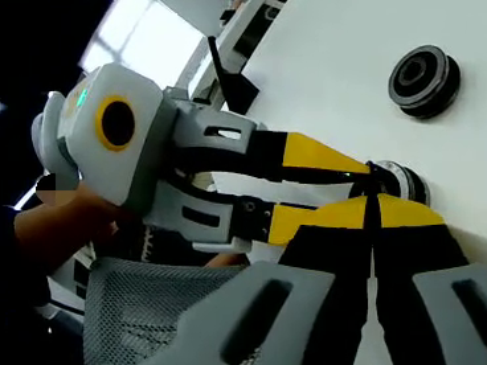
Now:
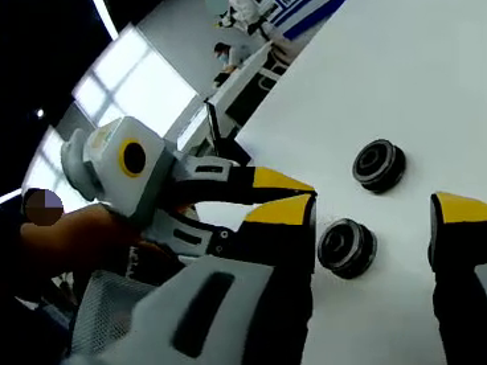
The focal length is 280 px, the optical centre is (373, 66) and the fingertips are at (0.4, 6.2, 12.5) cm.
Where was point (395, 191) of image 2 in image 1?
[450, 114]
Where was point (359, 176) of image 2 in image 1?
[399, 97]
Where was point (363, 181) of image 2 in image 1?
[405, 105]
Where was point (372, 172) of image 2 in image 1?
[418, 91]
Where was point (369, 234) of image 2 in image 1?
[419, 182]
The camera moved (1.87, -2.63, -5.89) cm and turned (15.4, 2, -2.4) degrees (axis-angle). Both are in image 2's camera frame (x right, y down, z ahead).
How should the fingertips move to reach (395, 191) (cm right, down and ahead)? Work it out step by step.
Same point in image 1: (450, 114)
Lens distortion: small
Corrected for the turn = (450, 114) rotated by (-15.4, -2, 2.4) degrees = (442, 200)
Parallax in x = 442 − 395 = 47 px
Pixels from centre = 442 − 373 = 69 px
Depth = (focal length × move right − pixels from centre × move ahead) ÷ parallax = (280 × 1.87 − 69 × (-5.89)) ÷ 47 = (523.6 − (-406.41)) ÷ 47 = 930.01 ÷ 47 = 19.8 cm
Right of the camera ≈ 1.7 cm
Down from the camera ≈ 9.5 cm
From the fingertips = (right, down, depth) − fingertips = (1.7, 9.5, 19.8) − (0.4, 6.2, 12.5) = (1.3, 3.3, 7.3) cm
Is that point where the fingertips would close? no
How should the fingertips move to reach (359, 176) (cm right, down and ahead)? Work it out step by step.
Same point in image 1: (399, 97)
Lens distortion: small
Corrected for the turn = (399, 97) rotated by (-15.4, -2, 2.4) degrees = (388, 178)
Parallax in x = 388 − 359 = 29 px
Pixels from centre = 388 − 373 = 15 px
Depth = (focal length × move right − pixels from centre × move ahead) ÷ parallax = (280 × 1.87 − 15 × (-5.89)) ÷ 29 = (523.6 − (-88.35)) ÷ 29 = 611.95 ÷ 29 = 21.1 cm
Right of the camera ≈ -1.1 cm
Down from the camera ≈ 8.8 cm
From the fingertips = (right, down, depth) − fingertips = (-1.1, 8.8, 21.1) − (0.4, 6.2, 12.5) = (-1.5, 2.6, 8.6) cm
Is that point where the fingertips would close? no
